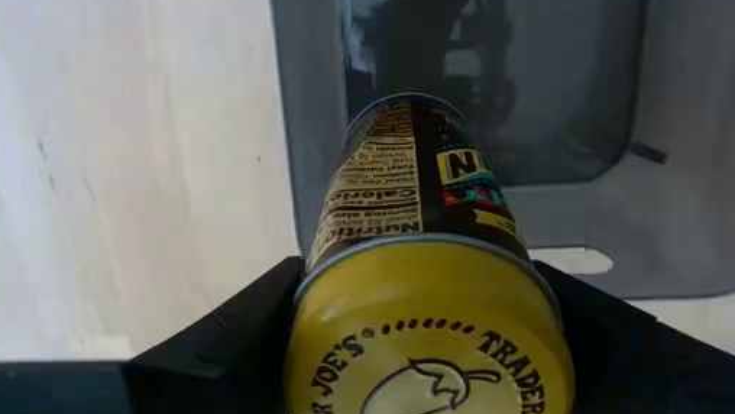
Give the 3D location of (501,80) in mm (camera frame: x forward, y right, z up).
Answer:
(192, 55, 52)

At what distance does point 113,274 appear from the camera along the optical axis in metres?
0.233

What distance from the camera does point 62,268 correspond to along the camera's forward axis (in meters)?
0.232

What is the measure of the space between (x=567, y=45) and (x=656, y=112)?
46 mm

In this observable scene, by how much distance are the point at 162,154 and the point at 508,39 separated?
157 millimetres

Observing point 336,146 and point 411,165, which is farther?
point 336,146

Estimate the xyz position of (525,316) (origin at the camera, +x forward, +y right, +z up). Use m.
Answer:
(0.069, 0.023, -0.016)

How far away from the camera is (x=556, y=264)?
8.77 inches

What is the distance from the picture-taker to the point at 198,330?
2.74 inches

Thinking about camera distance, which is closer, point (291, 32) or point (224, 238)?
point (291, 32)

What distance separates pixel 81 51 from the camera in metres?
0.196

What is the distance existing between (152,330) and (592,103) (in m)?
0.237

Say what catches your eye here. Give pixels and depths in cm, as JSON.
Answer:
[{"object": "yellow-lidded jar", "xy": [423, 326], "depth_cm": 6.9}]

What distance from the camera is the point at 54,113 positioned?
0.673 feet

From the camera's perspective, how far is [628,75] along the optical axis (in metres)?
0.189

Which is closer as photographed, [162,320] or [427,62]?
[427,62]

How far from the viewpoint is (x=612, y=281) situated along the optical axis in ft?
0.738

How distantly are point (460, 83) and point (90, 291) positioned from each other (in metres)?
0.209
